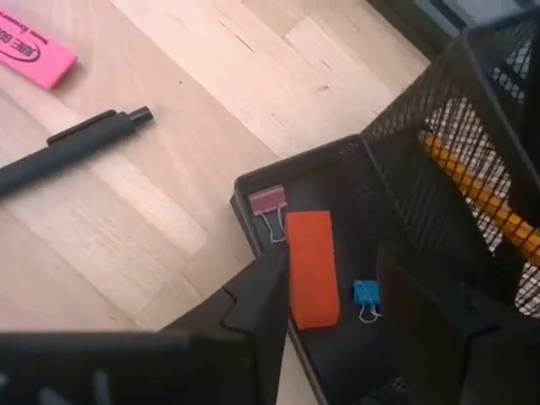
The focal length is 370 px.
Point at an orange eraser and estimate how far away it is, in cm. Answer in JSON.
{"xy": [313, 268], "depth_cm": 15.2}
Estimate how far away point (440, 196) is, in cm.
15.9
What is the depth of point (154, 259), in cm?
15.2
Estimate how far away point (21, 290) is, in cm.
14.0
